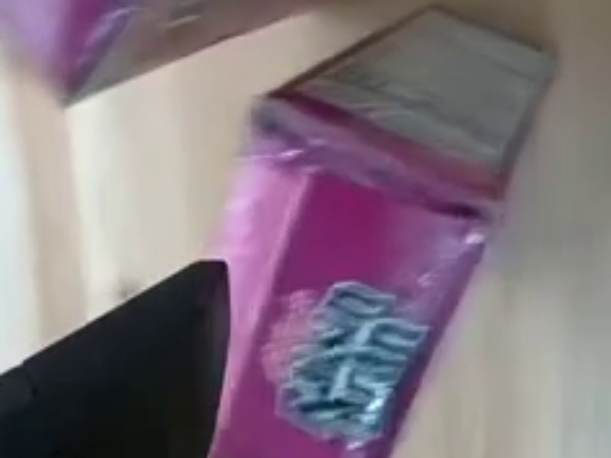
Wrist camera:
**Question:** Could you estimate how far point (117, 182) is from the camera?
a) 18.2 inches
b) 28.0 inches
c) 11.8 inches
d) 7.7 inches
**Answer:** c

**Question:** Seen from the camera, which is farther off, point (345, 94) or point (565, 27)?
a) point (565, 27)
b) point (345, 94)
**Answer:** a

**Question:** Point (332, 443): less than 3 inches from camera?
a) Yes
b) No
**Answer:** b

**Question:** Report the depth value at point (177, 446).
a) 2.3 inches
b) 3.5 inches
c) 1.5 inches
**Answer:** b

**Question:** Give me the depth of point (542, 9).
a) 4.8 inches
b) 2.5 inches
c) 1.4 inches
d) 8.9 inches
**Answer:** d

**Question:** camera to point (521, 280) distance pls
a) 10.2 inches
b) 18.1 inches
**Answer:** a

